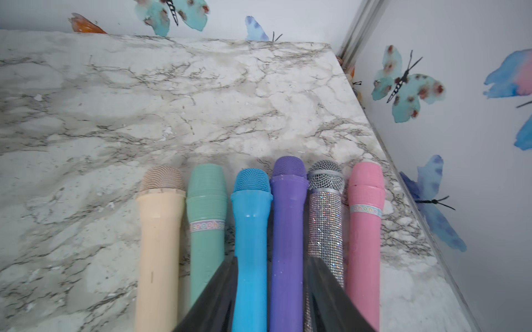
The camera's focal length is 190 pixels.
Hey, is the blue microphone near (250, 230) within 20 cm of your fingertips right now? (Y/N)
Y.
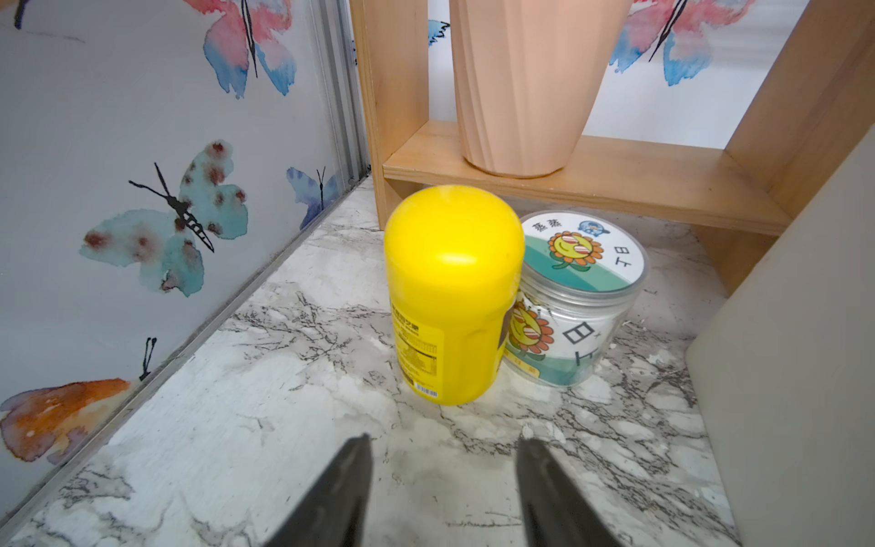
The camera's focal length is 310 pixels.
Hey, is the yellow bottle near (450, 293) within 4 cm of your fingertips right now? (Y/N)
N.
